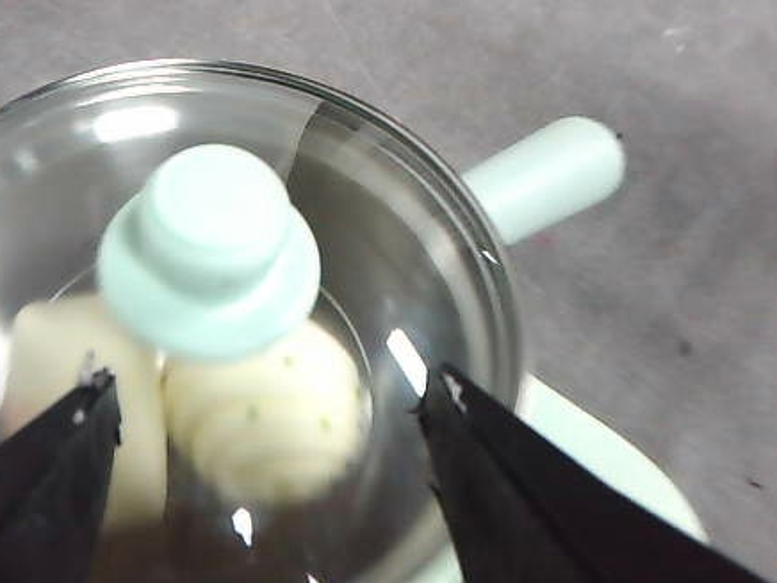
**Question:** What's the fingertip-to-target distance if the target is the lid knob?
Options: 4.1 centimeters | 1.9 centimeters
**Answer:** 4.1 centimeters

